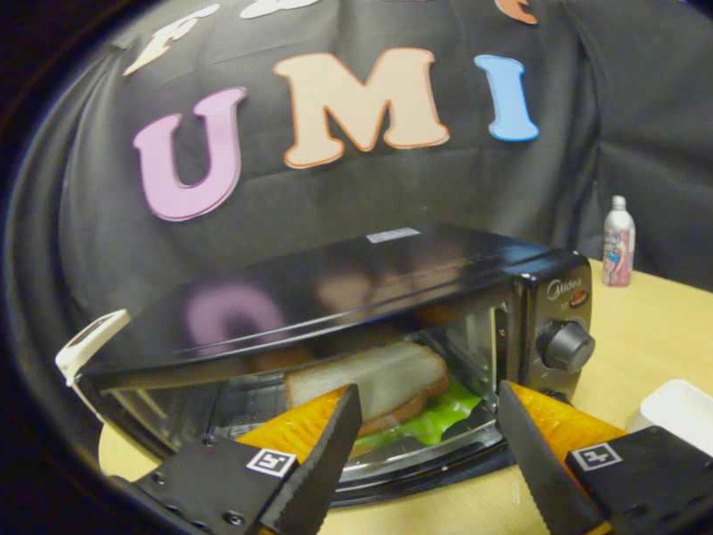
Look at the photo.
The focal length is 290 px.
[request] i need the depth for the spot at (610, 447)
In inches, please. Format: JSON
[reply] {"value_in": 1.7}
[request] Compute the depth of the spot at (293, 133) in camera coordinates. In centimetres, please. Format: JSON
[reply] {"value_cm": 54.1}
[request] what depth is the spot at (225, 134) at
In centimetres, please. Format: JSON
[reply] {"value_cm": 51.9}
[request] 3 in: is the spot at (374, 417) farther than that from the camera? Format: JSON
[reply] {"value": true}
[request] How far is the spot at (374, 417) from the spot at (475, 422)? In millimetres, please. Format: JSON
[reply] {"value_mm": 72}
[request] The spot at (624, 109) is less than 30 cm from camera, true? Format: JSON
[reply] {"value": false}
